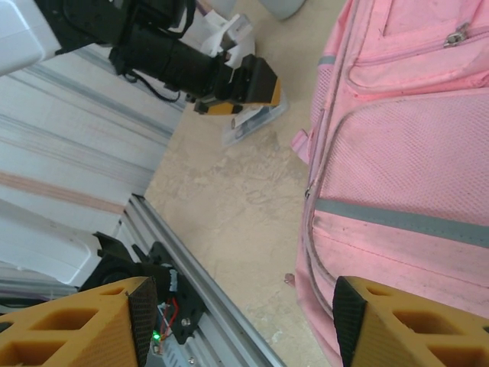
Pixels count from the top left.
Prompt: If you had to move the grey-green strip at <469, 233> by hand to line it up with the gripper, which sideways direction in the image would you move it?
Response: left

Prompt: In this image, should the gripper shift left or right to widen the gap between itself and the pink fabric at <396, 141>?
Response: left

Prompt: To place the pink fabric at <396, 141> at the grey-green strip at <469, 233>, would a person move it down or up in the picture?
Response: down

